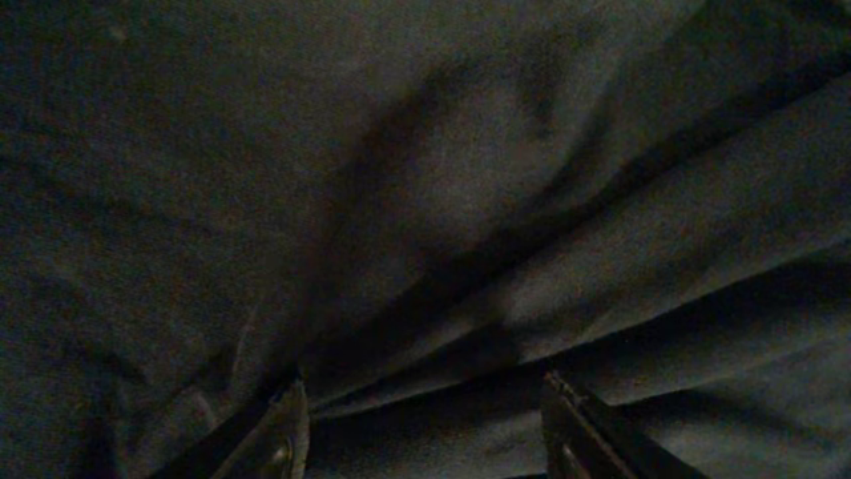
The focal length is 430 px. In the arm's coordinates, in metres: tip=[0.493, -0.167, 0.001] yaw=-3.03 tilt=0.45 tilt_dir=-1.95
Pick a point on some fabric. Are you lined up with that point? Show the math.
Fabric: at (439, 198)
Spot straight below the gripper: (413, 376)
Error right in the picture ~ 0.005 m
Error up in the picture ~ 0.043 m
Picture right, in the arm's axes = (cos(yaw), sin(yaw)) = (cos(-3.03), sin(-3.03)) = (-0.994, -0.111)
Picture up, in the arm's axes = (-sin(yaw), cos(yaw)) = (0.111, -0.994)
Move = error right * picture right + error up * picture up = 0.005 * (-0.994, -0.111) + 0.043 * (0.111, -0.994) = (0.000, -0.043) m
Goal = tip + move = (0.493, -0.167) + (0.000, -0.043) = (0.493, -0.210) m
Length of the move = sqrt(0.000**2 + (-0.043)**2) = 0.043 m
Lined up (within 0.02 m)? 0.043 >= 0.02, so no
